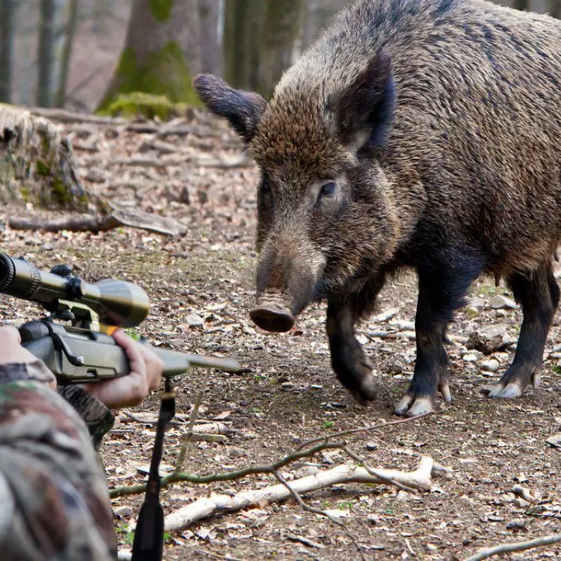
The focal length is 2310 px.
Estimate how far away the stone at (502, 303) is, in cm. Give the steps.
Endpoints: (488, 305), (517, 306)
Physical span ≈ 19.5 cm
Apparent span = √((517 - 488)² + (306 - 305)²) = 29 px
Depth = focal length × physical span / apparent span = 2310 × 19.5 / 29 = 1553.3 cm
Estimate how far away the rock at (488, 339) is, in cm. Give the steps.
Endpoints: (467, 346), (508, 333)
Physical span ≈ 25.5 cm
Apparent span = √((508 - 467)² + (346 - 333)²) = 43 px
Depth = focal length × physical span / apparent span = 2310 × 25.5 / 43 = 1369.9 cm
